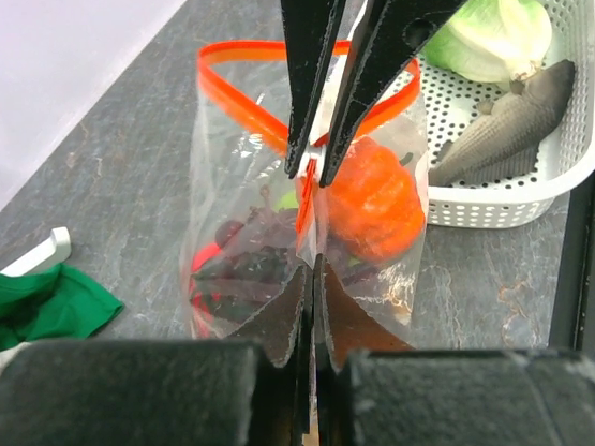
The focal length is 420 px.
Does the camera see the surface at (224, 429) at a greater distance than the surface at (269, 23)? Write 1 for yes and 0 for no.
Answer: 0
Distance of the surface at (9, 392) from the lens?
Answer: 3.3 centimetres
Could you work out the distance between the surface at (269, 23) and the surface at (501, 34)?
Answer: 41.5 centimetres
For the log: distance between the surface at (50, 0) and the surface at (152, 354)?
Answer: 78.4 centimetres
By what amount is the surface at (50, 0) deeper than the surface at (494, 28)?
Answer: 24.7 centimetres
